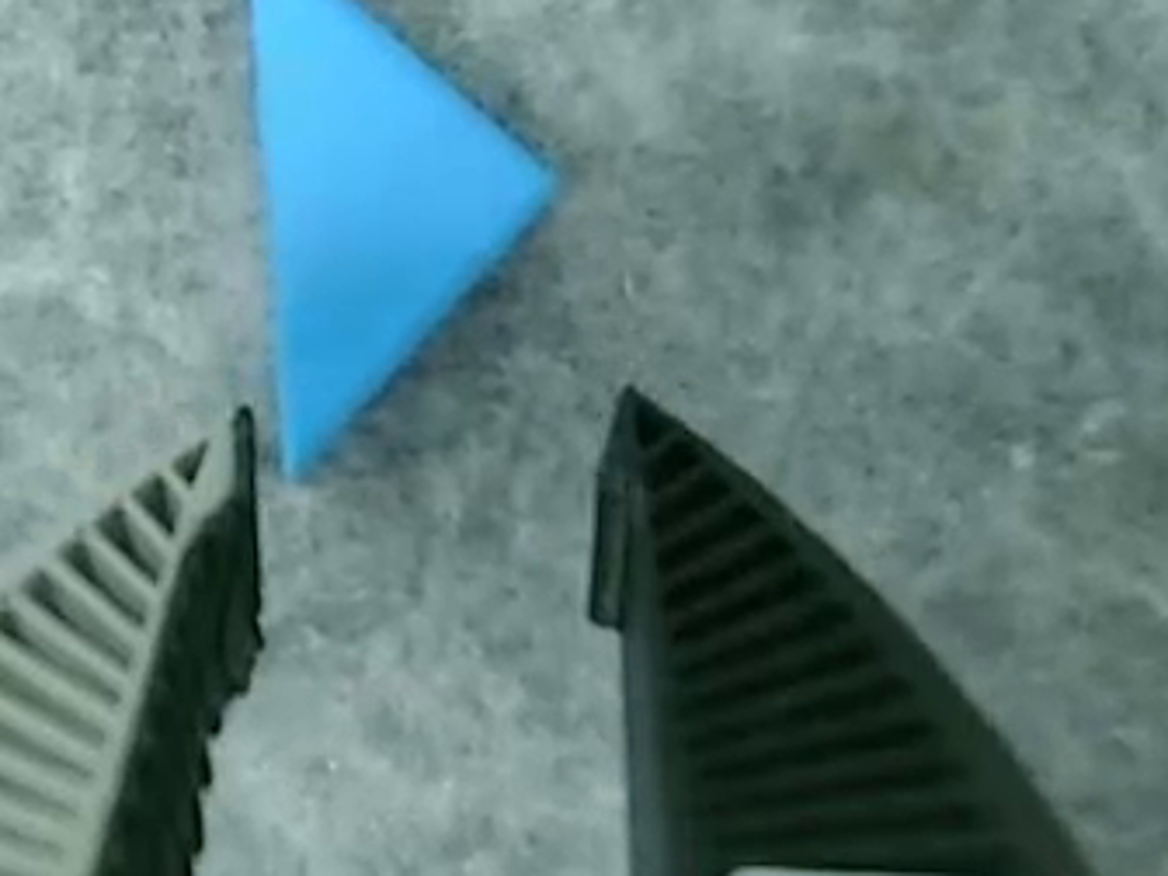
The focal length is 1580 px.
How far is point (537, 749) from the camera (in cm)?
13.6
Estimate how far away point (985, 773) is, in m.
0.088
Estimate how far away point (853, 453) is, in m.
0.135
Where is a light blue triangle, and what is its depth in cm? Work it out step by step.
Location: (370, 189)
Opposite edges: (267, 196), (551, 175)
Size in the image = √((551 − 267)² + (196 − 175)²) = 285 px
Physical size ≈ 2.3 cm
Distance from the camera = focal length × physical size / size in the image = 1580 × 2.3 / 285 = 12.8 cm
